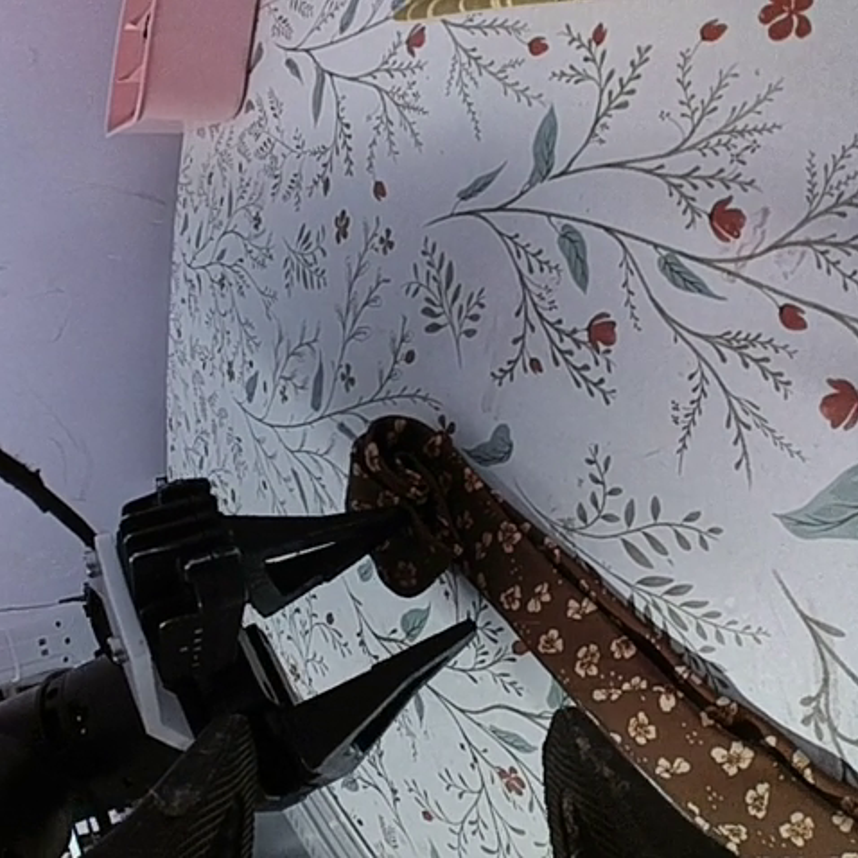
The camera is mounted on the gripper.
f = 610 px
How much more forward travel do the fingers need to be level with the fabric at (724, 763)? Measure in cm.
2.0 centimetres
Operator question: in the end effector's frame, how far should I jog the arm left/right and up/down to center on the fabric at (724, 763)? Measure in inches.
Right by 3.7 inches / down by 2.3 inches
